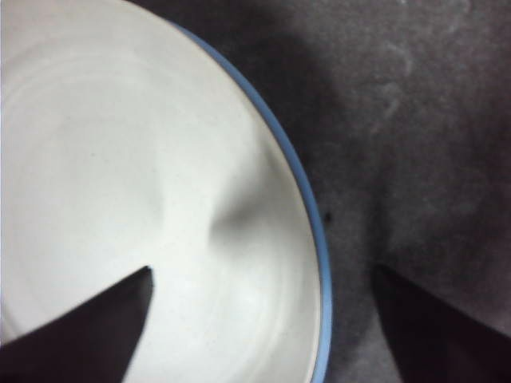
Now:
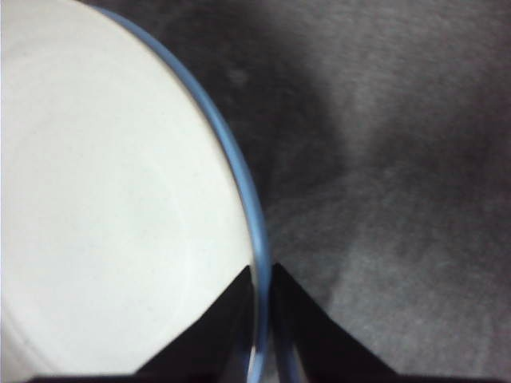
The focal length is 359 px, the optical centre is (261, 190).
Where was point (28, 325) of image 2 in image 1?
out of view
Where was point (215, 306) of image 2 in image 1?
on the gripper
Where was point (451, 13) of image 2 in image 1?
out of view
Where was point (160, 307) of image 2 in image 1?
out of view
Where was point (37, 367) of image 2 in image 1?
out of view
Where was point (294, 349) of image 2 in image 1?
on the gripper
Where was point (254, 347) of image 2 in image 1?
on the gripper
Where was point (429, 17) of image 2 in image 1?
out of view
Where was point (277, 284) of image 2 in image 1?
on the gripper
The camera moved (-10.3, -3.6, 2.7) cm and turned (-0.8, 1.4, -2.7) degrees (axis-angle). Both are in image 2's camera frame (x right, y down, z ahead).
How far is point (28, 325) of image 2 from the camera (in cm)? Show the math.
Match in image 1: out of view, so can't triangulate
Depth ≈ 18.7 cm
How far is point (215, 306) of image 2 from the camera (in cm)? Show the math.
Match in image 1: it moves with the camera, so can't triangulate
Depth ≈ 9.2 cm
